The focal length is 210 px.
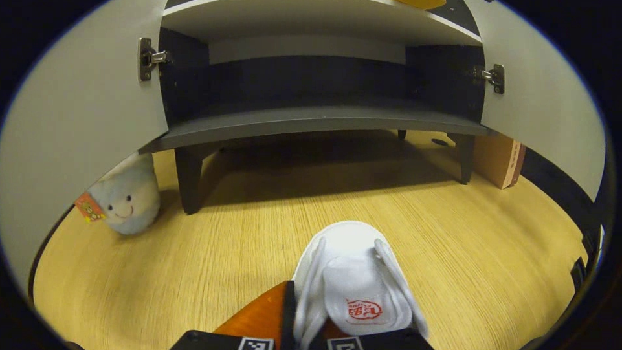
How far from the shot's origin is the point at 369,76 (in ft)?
1.52

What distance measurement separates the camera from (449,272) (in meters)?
0.17

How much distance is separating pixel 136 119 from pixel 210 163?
265 millimetres

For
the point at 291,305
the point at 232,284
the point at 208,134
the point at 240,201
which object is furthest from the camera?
the point at 240,201

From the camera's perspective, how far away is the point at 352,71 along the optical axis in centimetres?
45.1

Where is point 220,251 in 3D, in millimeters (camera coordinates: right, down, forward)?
(-101, 96, 201)

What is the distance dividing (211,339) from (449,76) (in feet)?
1.70

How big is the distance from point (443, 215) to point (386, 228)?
10.1 centimetres

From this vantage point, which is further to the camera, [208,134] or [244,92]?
[244,92]

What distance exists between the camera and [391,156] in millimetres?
411

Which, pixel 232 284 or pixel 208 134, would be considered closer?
pixel 232 284

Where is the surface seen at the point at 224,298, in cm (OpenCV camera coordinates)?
(-8.0, 12.9, 14.8)

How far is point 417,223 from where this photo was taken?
23.8cm

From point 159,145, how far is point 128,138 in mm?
67

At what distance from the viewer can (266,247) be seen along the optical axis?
0.21 m

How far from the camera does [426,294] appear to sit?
0.15 metres

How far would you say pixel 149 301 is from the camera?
0.408 ft
